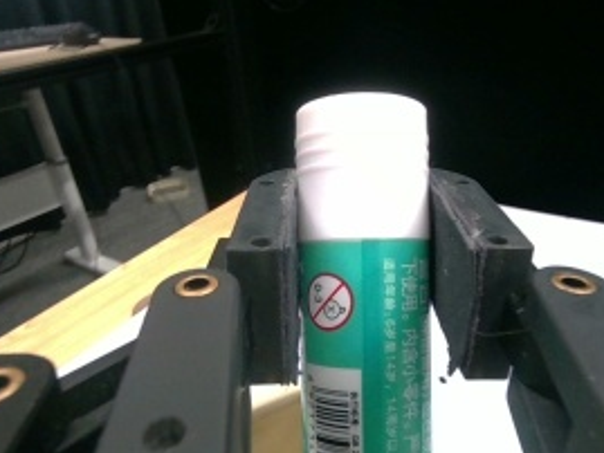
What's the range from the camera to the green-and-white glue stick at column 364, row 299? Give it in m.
0.093 m
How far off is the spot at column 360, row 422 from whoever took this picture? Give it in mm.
92 mm
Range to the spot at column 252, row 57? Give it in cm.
126.9 cm
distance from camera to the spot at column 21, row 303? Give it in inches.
63.4 in
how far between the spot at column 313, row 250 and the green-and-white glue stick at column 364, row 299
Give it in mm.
14 mm
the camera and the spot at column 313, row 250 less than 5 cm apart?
Nope
